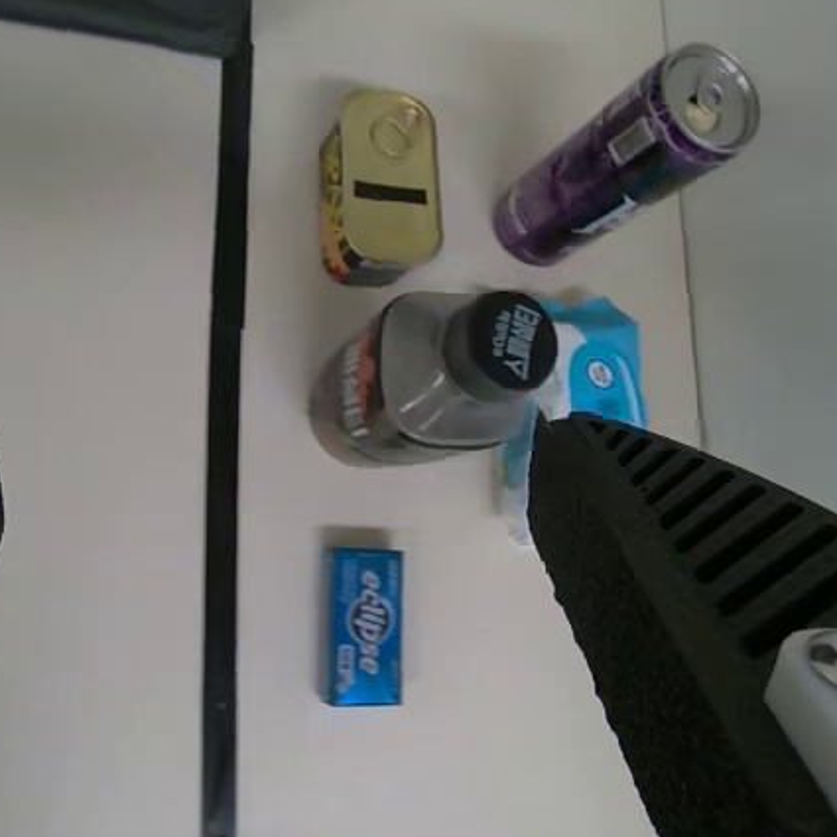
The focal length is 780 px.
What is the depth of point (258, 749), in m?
0.388
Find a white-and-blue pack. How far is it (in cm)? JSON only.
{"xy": [597, 379], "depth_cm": 42.8}
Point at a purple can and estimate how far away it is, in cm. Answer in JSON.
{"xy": [684, 121], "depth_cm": 35.1}
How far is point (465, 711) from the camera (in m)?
0.423
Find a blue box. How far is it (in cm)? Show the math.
Position in the image: (365, 576)
Endpoints: (362, 704), (364, 550)
Apparent size = sqrt((364 - 362)**2 + (704 - 550)**2) = 154 px
Real size ~ 7.5 cm
Distance = focal length * real size / apparent size = 780 * 7.5 / 154 = 38.0 cm
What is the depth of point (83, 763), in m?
0.364
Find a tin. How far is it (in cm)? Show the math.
Position in the image: (379, 156)
Endpoints: (378, 91), (382, 284)
Apparent size = sqrt((382 - 378)**2 + (284 - 91)**2) = 193 px
Real size ~ 10.9 cm
Distance = focal length * real size / apparent size = 780 * 10.9 / 193 = 44.1 cm
